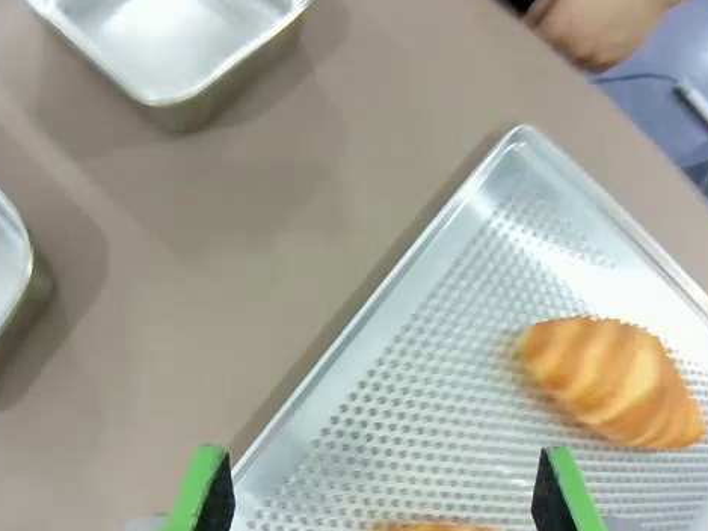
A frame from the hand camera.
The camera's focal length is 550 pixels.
Camera distance of the perforated silver metal tray at column 489, row 305?
(a) 317 mm
(b) 192 mm
(c) 522 mm

(a)

I need to know if the spot at column 452, row 199 is closer than 490 mm to the camera.
(a) Yes
(b) No

(a)

What's the distance from my viewpoint to the spot at column 331, row 272?
(a) 167 mm
(b) 306 mm
(c) 1025 mm
(d) 560 mm

(b)

What's the depth of the spot at column 266, row 524 in this frame?
(a) 272 mm
(b) 455 mm

(a)

What is the distance between the camera and the spot at column 227, row 417?
(a) 281 mm
(b) 183 mm
(c) 434 mm
(d) 118 mm

(a)

How far off is the spot at column 168, row 491 from whoever took this picture?
(a) 159 mm
(b) 268 mm
(c) 453 mm

(b)

Compute the norm of the vector from the spot at column 266, row 524 to the perforated silver metal tray at column 489, row 305.
(a) 180 mm
(b) 774 mm
(c) 1606 mm
(d) 373 mm

(a)

Compute the depth of the spot at column 340, row 174 in camera coordinates.
(a) 319 mm
(b) 30 mm
(c) 145 mm
(d) 66 mm

(a)

